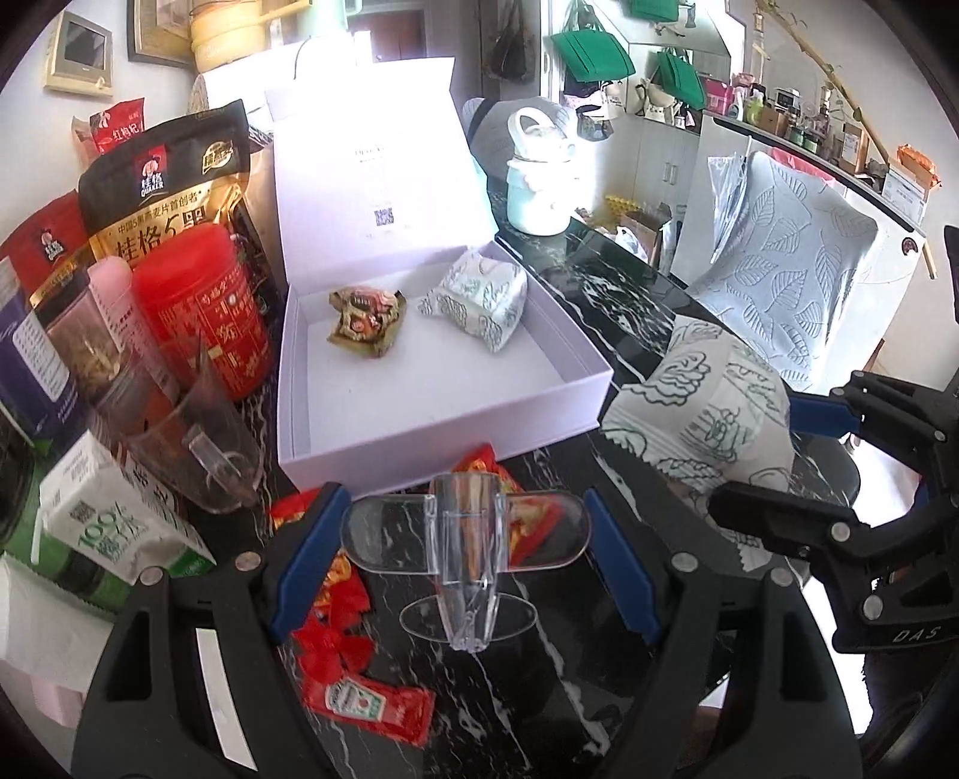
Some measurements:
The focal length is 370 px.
object width the patterned pouch at pixel 480,293:
3.1 inches
farther one between the white box at pixel 344,414 and the box lid at pixel 374,177:
the box lid
depth of the patterned pouch at pixel 480,293:
12.5 inches
